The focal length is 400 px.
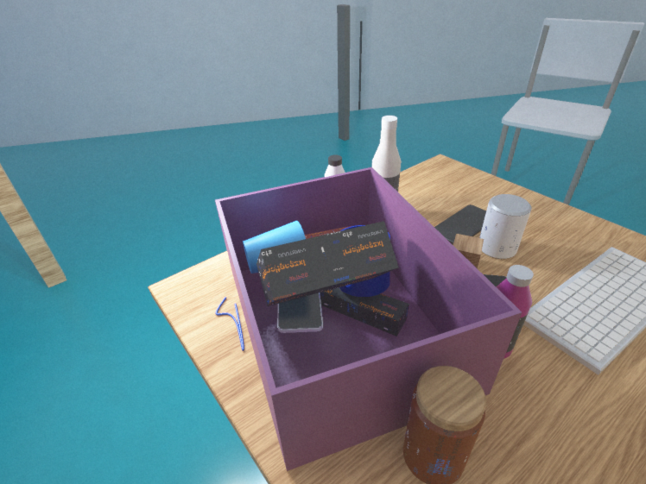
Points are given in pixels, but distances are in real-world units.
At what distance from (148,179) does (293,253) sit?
98.03 inches

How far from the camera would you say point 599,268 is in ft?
2.45

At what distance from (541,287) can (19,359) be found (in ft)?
5.90

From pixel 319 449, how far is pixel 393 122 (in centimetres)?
59.2

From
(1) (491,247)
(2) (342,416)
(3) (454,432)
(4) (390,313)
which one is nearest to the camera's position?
(3) (454,432)

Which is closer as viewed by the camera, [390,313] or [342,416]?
[342,416]

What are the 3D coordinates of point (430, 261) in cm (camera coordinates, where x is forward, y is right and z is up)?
(62.9, 16.8, -3.1)

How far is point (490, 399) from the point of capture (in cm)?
56.6

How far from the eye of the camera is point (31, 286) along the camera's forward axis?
1853 millimetres

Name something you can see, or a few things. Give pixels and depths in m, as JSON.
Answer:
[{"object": "phone", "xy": [462, 223], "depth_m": 0.890}, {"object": "jar", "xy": [443, 424], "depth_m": 0.397}, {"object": "keyboard", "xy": [599, 309], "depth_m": 0.668}]

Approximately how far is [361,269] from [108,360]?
1387 mm

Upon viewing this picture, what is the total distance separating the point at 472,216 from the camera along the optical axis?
0.91 metres

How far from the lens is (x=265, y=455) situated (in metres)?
0.51

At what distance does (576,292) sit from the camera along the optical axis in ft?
2.31

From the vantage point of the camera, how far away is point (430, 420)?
16.02 inches

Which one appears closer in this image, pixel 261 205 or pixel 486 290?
pixel 486 290

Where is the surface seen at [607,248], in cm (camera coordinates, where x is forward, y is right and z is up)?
(81.9, 57.3, -1.2)

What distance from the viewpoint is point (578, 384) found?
0.58 meters
